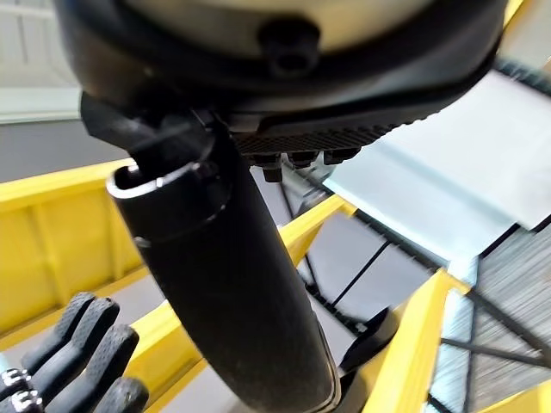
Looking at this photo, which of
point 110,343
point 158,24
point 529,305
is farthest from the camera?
point 529,305

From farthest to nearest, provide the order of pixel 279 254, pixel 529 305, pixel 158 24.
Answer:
pixel 529 305 > pixel 279 254 > pixel 158 24

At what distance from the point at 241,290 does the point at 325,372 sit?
1.94 inches

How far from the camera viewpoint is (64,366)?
14.0 centimetres

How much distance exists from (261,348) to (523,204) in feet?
6.619

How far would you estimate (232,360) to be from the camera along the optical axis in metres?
0.072

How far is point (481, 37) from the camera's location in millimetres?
46

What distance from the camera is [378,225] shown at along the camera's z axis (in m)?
0.792

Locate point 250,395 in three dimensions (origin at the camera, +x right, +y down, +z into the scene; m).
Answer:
(-0.007, 0.057, 0.080)

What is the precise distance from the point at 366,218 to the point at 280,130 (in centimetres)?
79.7

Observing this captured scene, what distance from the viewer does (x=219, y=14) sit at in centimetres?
4.4

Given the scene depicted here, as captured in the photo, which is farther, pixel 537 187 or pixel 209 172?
pixel 537 187

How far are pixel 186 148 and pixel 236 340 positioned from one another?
0.050 m

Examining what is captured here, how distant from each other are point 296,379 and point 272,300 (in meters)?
0.032

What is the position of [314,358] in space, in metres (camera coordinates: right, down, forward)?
(0.012, 0.044, 0.078)

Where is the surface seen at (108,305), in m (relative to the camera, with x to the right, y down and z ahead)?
(-0.104, 0.058, 0.162)

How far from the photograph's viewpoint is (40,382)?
0.431 ft

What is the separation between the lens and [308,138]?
0.232 ft

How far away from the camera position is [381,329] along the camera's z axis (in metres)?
0.632

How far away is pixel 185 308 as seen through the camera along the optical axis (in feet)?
0.206

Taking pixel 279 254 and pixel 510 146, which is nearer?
pixel 279 254

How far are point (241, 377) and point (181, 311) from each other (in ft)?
0.099

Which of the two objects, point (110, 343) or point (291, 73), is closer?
point (291, 73)
